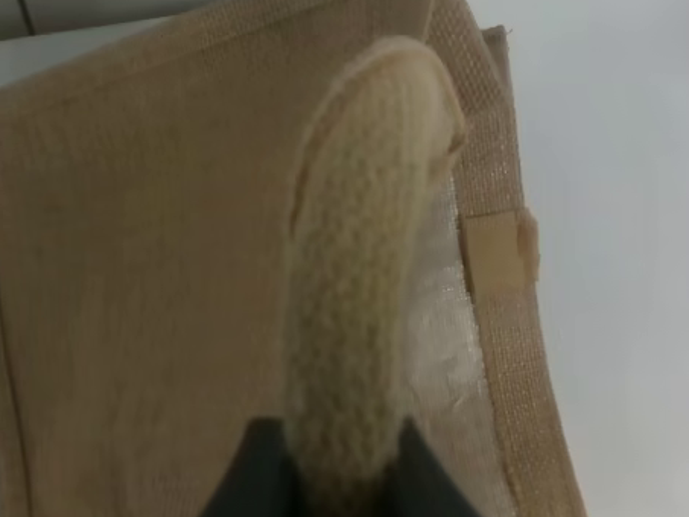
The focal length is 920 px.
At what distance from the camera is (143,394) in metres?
0.430

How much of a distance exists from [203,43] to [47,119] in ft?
0.288

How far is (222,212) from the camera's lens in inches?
16.78

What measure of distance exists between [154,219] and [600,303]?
9.36 inches

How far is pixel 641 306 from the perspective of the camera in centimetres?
50.5

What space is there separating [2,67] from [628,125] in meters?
0.347

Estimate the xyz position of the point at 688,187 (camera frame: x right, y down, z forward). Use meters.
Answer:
(0.189, -0.039, 0.524)

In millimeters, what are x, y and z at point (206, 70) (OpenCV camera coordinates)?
(-66, -89, 436)

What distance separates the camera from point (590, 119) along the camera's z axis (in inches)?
20.61

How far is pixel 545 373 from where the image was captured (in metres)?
0.461

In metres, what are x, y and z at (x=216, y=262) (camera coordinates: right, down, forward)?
(-0.059, 0.002, 0.426)

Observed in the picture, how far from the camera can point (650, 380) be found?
49.7 cm

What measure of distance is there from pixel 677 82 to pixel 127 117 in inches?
12.18

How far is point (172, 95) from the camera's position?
1.444ft

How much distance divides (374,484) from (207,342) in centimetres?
33.5

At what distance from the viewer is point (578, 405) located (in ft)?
1.589

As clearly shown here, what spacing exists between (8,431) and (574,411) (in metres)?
0.283

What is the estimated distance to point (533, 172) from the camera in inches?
20.01
